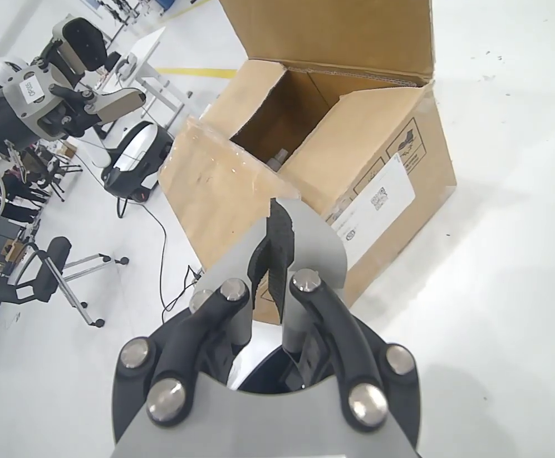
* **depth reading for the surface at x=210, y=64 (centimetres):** 270
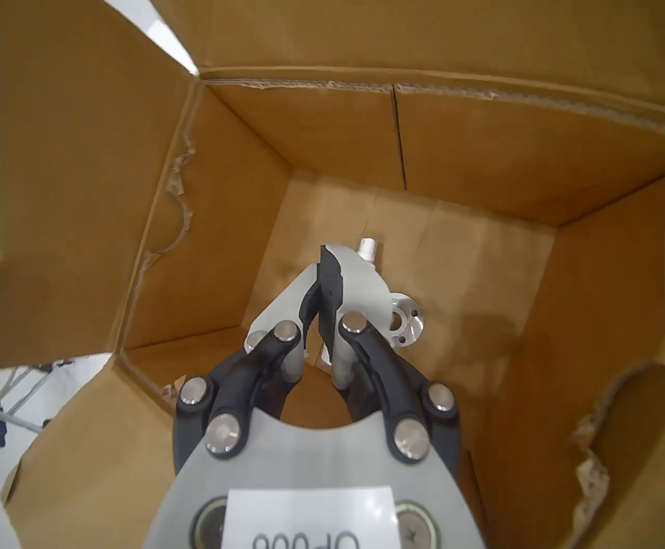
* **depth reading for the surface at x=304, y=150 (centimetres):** 25
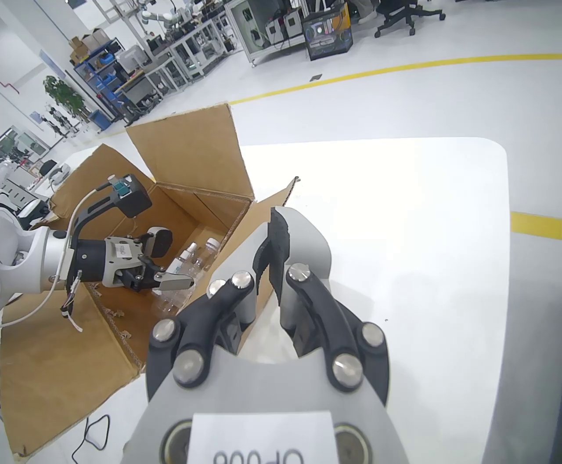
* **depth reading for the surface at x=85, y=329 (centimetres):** 27
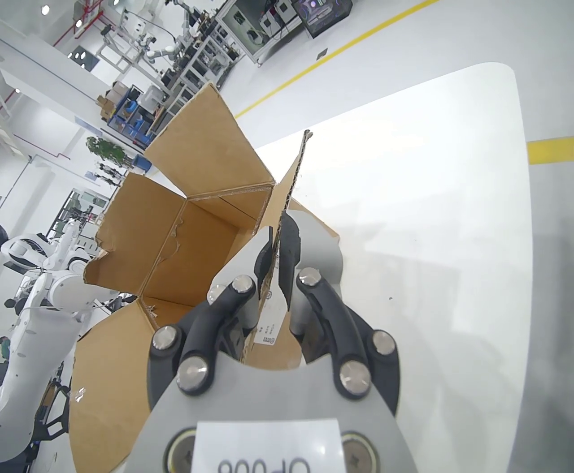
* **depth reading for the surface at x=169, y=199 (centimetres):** 46
